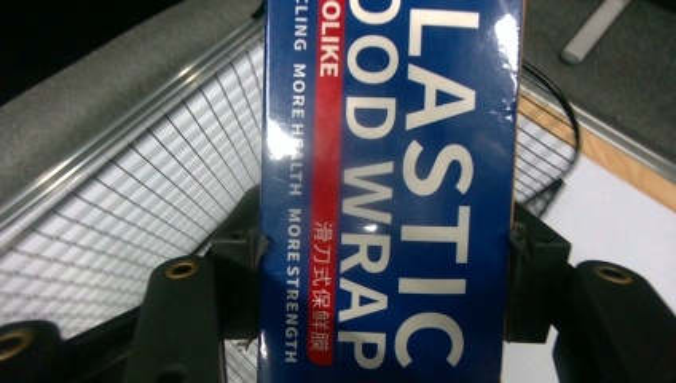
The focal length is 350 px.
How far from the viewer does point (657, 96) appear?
114.6 cm

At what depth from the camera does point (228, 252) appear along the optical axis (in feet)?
0.204

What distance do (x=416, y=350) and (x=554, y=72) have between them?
4.589ft

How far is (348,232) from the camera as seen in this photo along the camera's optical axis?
63mm

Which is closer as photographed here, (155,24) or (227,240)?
(227,240)

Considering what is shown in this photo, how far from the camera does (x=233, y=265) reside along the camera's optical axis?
6.3 cm

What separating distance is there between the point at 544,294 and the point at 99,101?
1.258 meters

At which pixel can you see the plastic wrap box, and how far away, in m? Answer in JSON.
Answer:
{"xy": [394, 192], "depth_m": 0.063}

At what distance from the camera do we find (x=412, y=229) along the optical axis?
2.50 inches

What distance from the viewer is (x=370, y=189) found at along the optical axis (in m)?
0.062

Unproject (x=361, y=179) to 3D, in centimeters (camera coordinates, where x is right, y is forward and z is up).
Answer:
(0.4, 6.2, 0.2)

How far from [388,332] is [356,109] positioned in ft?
0.136

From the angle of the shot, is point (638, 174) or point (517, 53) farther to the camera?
point (638, 174)

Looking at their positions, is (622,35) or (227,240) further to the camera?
(622,35)

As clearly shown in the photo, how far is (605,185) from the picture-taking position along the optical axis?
1.145 feet

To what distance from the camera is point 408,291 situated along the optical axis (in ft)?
0.211

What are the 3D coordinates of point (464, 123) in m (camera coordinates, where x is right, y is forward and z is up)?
(0.022, 0.061, 0.012)

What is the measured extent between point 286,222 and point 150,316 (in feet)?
0.084
